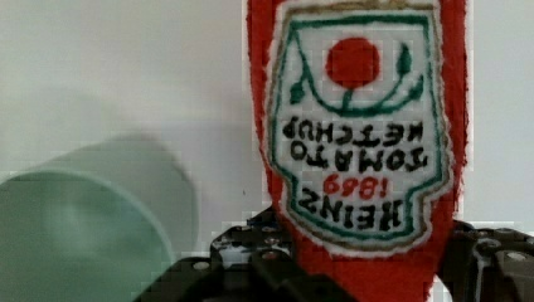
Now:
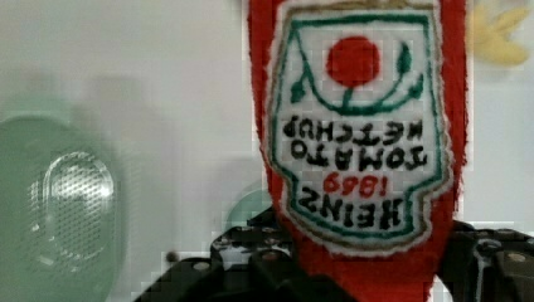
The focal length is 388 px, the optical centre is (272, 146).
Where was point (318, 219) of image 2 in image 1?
moved
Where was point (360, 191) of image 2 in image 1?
moved
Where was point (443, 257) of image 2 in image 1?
on the gripper
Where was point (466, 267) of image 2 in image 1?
on the gripper
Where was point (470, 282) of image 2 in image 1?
on the gripper
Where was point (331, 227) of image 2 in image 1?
moved
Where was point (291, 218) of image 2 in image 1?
moved
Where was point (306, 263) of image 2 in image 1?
moved
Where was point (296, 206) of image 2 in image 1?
moved
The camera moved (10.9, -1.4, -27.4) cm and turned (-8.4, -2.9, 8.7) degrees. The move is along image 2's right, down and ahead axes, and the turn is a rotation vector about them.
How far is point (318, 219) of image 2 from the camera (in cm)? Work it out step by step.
Same point in image 1: it moved, so can't triangulate
Depth ≈ 13.1 cm
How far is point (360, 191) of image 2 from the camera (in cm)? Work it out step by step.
Same point in image 1: it moved, so can't triangulate
Depth ≈ 12.8 cm
